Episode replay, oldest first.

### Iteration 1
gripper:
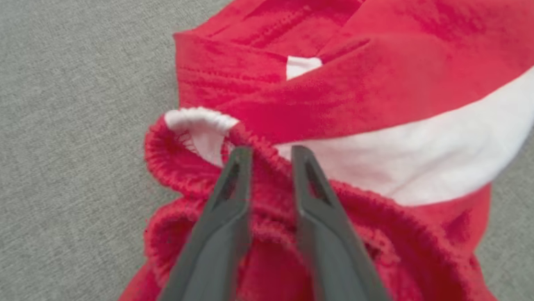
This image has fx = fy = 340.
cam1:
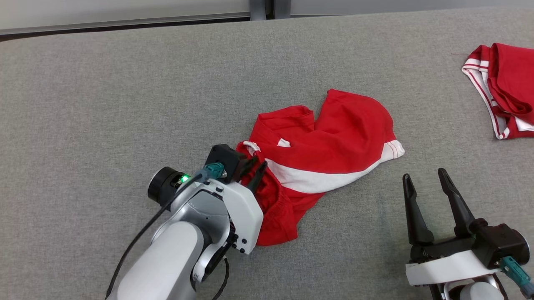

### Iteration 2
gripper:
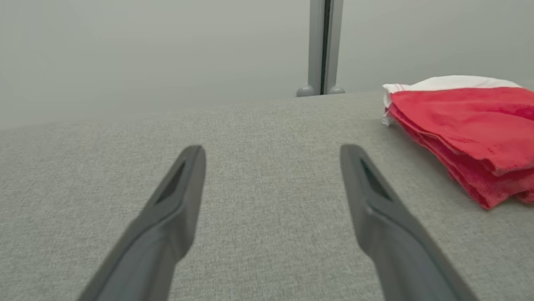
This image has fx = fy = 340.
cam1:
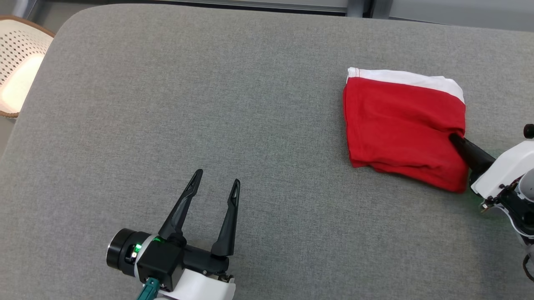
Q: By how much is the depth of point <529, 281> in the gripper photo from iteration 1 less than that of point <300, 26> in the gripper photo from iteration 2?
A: 21.6 inches
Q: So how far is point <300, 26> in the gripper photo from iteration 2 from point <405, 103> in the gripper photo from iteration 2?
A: ~17.6 inches
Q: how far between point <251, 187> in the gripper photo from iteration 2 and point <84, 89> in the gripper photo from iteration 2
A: ~23.5 inches
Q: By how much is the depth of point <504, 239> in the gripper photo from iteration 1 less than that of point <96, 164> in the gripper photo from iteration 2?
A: 6.8 inches
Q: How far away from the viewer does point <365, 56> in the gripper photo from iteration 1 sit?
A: ~4.5 inches
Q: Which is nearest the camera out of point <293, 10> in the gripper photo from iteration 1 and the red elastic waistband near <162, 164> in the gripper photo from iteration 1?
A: The red elastic waistband near <162, 164> in the gripper photo from iteration 1
